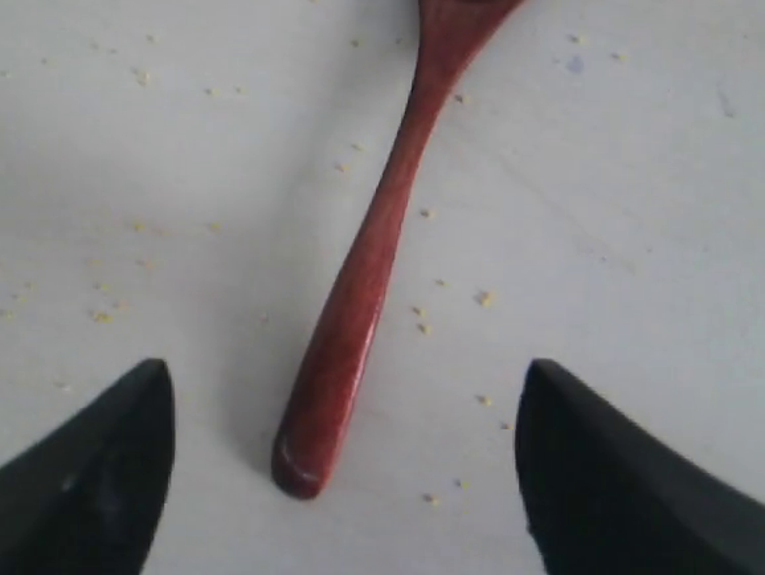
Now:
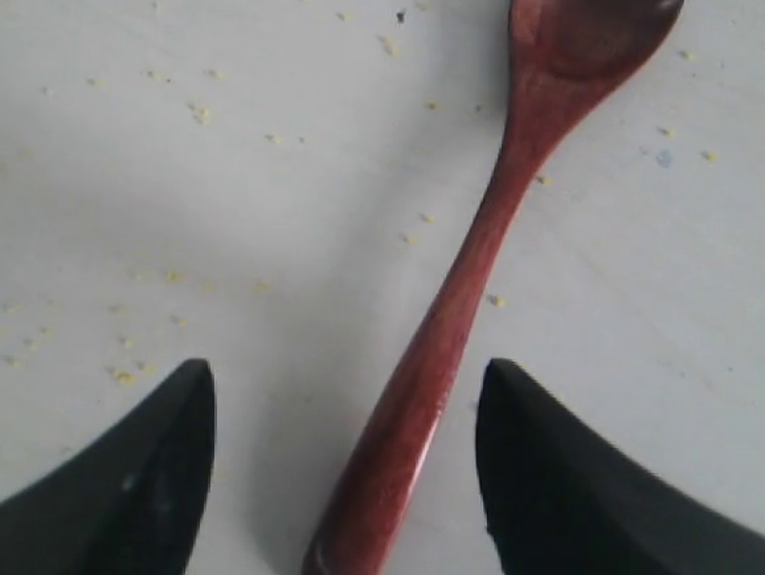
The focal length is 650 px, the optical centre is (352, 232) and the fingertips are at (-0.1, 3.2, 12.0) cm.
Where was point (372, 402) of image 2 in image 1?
[317, 315]
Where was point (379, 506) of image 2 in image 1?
[328, 399]
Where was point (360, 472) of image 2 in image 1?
[310, 372]
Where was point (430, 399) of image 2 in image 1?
[366, 305]
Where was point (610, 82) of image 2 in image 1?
out of view
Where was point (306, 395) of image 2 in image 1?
[263, 317]
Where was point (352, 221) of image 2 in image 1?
[290, 159]
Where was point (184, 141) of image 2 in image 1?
[131, 104]
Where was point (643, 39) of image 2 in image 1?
out of view
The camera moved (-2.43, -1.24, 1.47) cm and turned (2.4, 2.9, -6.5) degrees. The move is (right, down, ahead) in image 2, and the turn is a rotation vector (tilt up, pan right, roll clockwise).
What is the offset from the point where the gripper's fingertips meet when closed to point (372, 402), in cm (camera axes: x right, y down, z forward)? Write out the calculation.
Match in image 1: (317, 315)
Lens distortion: small
Corrected for the turn = (317, 315) rotated by (-2.4, -2.9, 6.5) degrees = (273, 337)
Disparity in x = 273 - 372 = -99 px
Pixels from centre = 273 - 352 = -79 px
Depth = (focal length * move right - pixels from centre * move ahead) / disparity = (650 * (-2.43) - (-79) * 1.47) / (-99) = (-1579.5 - (-116.13)) / (-99) = -1463.37 / (-99) = 14.8 cm
Right of the camera = (x - centre x) * depth / focal length = (372 - 352) * 14.8 / 650 = 0.5 cm
Down from the camera = (y - centre y) * depth / focal length = (402 - 232) * 14.8 / 650 = 3.9 cm
Offset = (right, down, depth) - fingertips = (0.5, 3.9, 14.8) - (-0.1, 3.2, 12.0) = (0.6, 0.7, 2.8) cm
Between the fingers? no
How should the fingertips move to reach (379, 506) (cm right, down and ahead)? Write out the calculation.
Match in image 1: (328, 399)
Lens distortion: small
Corrected for the turn = (328, 399) rotated by (-2.4, -2.9, 6.5) degrees = (274, 423)
Disparity in x = 274 - 379 = -105 px
Pixels from centre = 274 - 352 = -78 px
Depth = (focal length * move right - pixels from centre * move ahead) / disparity = (650 * (-2.43) - (-78) * 1.47) / (-105) = (-1579.5 - (-114.66)) / (-105) = -1464.84 / (-105) = 14.0 cm
Right of the camera = (x - centre x) * depth / focal length = (379 - 352) * 14.0 / 650 = 0.6 cm
Down from the camera = (y - centre y) * depth / focal length = (506 - 232) * 14.0 / 650 = 5.9 cm
Offset = (right, down, depth) - fingertips = (0.6, 5.9, 14.0) - (-0.1, 3.2, 12.0) = (0.7, 2.7, 2.0) cm
Between the fingers? no
